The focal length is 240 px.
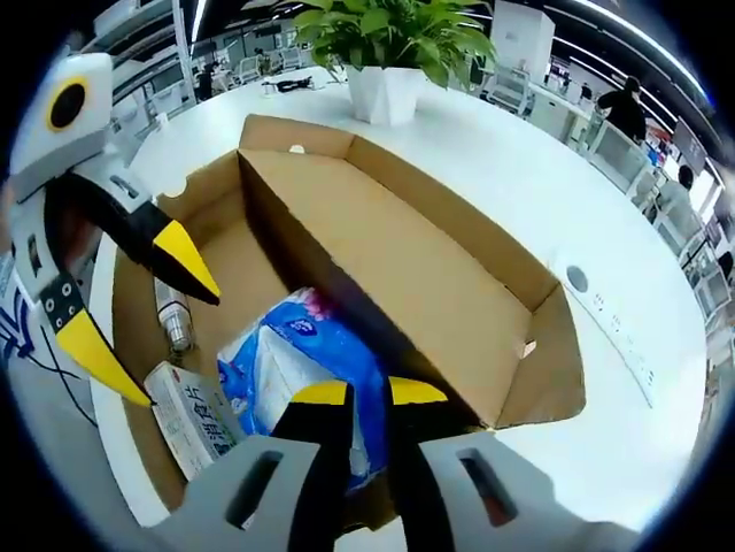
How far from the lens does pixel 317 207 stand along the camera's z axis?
156 millimetres

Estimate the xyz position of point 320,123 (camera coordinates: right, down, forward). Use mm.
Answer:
(-101, -312, 436)

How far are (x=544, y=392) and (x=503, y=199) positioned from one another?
29.2 cm

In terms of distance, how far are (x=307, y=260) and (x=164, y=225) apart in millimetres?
94

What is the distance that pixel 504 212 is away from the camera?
27.8 cm

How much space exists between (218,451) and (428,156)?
42.7 cm

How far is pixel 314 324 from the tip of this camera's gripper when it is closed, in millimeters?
51

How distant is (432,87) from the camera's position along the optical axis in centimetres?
68.3

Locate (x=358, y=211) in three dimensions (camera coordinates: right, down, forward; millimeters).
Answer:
(-8, -46, 180)

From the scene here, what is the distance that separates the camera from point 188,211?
197mm

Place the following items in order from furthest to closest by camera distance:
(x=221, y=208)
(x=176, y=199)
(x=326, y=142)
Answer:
(x=326, y=142) → (x=221, y=208) → (x=176, y=199)

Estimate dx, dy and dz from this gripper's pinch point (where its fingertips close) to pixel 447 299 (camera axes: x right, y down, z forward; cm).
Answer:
(3.4, -3.9, 0.6)

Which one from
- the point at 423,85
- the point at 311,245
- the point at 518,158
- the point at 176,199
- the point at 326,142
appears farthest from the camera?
the point at 423,85

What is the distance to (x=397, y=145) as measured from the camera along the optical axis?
0.369m

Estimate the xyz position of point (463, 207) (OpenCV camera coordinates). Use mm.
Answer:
(91, -61, 214)

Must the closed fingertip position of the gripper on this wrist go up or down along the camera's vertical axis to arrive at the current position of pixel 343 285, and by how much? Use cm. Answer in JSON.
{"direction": "up", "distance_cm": 4.8}

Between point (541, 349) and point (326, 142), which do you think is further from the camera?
point (326, 142)

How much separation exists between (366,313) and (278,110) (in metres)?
0.657

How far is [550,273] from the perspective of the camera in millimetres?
168

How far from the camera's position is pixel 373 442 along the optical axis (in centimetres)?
9.6

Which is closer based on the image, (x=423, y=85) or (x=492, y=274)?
(x=492, y=274)

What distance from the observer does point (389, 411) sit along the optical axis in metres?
0.077

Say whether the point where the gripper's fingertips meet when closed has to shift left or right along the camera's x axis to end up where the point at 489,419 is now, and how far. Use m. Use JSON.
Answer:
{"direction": "right", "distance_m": 0.038}

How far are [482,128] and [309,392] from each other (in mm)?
611

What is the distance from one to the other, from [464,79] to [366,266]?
18.65 inches

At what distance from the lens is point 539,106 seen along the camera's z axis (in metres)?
1.673

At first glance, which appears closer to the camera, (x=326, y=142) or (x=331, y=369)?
(x=331, y=369)
